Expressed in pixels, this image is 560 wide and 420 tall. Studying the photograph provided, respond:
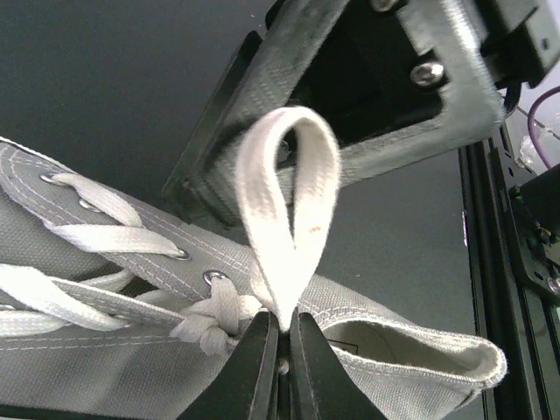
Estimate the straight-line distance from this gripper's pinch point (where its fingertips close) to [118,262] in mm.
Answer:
52

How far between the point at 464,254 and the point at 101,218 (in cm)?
28.1

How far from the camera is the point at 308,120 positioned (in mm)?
78

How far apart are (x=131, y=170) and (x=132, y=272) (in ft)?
0.33

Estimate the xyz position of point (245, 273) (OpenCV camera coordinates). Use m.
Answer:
(-0.012, 0.021, 0.121)

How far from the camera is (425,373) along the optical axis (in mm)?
125

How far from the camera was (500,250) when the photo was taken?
304 mm

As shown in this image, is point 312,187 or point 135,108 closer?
point 312,187

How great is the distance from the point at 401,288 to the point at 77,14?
0.29 m

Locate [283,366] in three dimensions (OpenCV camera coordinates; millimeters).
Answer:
(1, 37, 83)

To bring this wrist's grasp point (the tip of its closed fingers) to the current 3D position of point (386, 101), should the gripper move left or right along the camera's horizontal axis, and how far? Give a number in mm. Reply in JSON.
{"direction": "right", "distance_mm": 29}

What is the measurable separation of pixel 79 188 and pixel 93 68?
0.14 metres

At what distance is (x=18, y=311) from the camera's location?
95 mm

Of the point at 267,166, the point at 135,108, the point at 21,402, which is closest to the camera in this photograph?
the point at 267,166

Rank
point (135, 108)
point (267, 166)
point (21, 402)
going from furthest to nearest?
point (135, 108) > point (21, 402) > point (267, 166)

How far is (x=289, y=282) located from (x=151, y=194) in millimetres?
122

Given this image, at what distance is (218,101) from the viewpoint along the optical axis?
0.422 feet

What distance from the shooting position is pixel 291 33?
3.08 inches

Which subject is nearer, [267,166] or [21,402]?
[267,166]

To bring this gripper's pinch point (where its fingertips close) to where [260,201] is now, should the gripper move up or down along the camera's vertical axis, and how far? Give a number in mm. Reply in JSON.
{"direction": "up", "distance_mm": 35}

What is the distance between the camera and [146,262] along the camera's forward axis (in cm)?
10.2

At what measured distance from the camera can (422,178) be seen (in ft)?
1.05

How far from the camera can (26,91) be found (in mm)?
181

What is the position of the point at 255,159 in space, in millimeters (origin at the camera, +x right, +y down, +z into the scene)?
(-5, -11, 75)

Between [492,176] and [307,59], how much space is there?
0.38m

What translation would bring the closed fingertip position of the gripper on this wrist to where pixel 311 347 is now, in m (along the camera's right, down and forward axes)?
(0.006, -0.006, -0.027)
